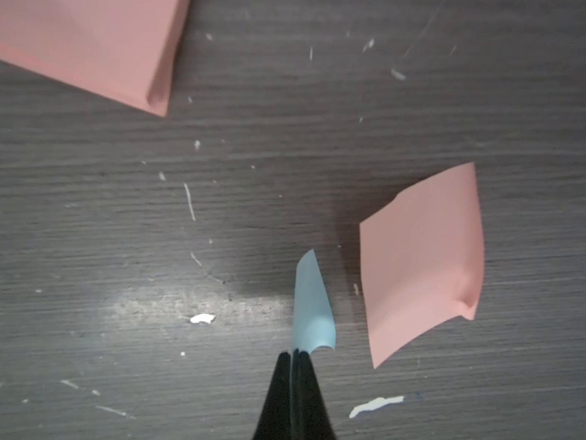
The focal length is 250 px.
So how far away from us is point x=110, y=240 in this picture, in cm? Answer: The range from the camera to point x=110, y=240 is 12.2 cm.
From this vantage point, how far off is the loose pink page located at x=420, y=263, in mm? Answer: From the viewpoint of this photo, the loose pink page located at x=420, y=263 is 124 mm away.
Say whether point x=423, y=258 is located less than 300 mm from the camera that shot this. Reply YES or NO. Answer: YES
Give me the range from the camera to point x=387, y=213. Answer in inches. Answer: Point x=387, y=213 sits 4.9 in from the camera.
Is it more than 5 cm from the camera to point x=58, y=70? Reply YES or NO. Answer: YES
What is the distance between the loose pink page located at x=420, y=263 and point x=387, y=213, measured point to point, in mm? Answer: The distance of the loose pink page located at x=420, y=263 from point x=387, y=213 is about 29 mm.
